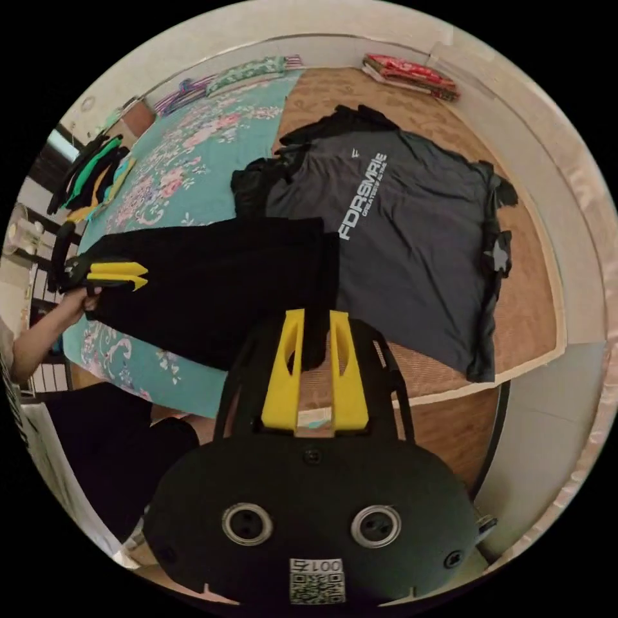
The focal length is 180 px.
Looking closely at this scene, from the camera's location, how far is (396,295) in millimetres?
350

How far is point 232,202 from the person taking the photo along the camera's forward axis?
0.415 meters

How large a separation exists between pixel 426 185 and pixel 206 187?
0.672 meters

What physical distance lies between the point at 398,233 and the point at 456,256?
0.166 meters

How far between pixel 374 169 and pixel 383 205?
136mm

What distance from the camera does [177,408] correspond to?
0.339m

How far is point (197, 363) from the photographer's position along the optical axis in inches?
13.60

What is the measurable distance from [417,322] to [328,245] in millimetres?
245

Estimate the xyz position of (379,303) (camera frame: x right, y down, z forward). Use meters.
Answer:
(0.137, -0.025, 0.348)

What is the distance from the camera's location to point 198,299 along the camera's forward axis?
0.339 m

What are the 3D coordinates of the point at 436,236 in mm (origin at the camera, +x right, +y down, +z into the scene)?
(314, -198, 361)

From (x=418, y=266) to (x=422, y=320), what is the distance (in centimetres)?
12.3

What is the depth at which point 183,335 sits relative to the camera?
33.8 centimetres

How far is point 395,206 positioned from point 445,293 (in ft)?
0.809

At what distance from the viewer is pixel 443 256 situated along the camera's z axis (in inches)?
13.97

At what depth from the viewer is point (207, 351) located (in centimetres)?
33.4

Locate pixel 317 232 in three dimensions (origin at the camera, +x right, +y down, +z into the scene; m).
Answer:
(0.011, -0.170, 0.345)

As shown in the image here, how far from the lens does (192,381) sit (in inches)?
13.43
